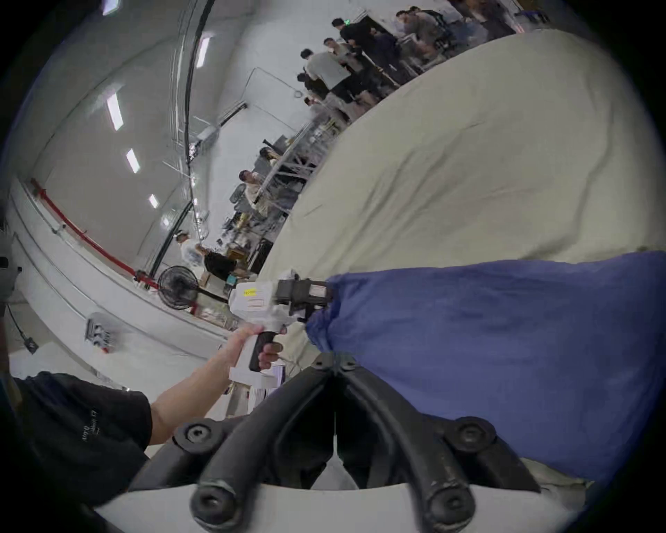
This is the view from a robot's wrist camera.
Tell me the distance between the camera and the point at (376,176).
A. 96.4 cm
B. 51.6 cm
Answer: B
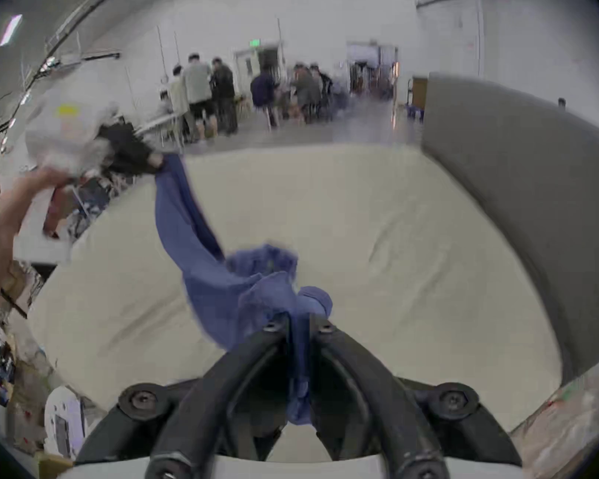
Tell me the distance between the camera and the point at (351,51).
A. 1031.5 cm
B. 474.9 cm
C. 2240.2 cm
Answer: B
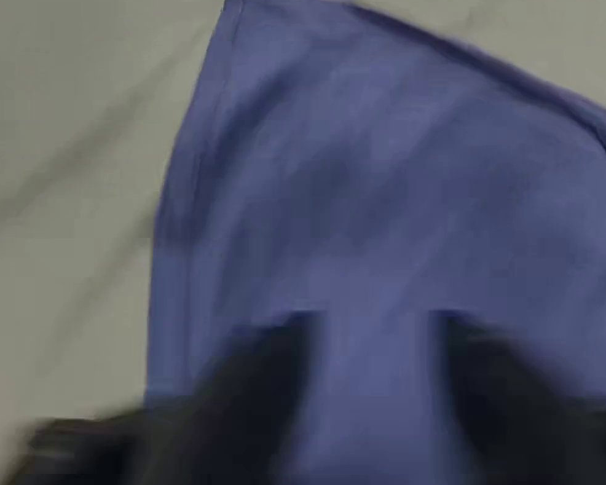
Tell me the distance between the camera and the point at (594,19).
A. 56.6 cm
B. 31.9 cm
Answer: B
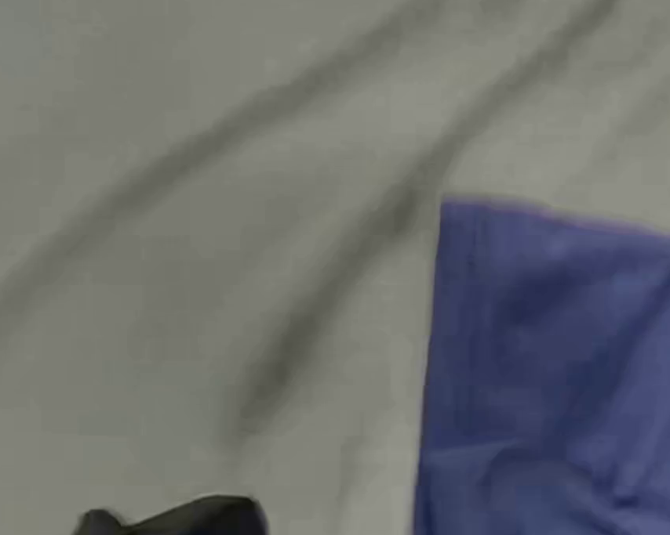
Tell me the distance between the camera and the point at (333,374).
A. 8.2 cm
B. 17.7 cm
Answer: B
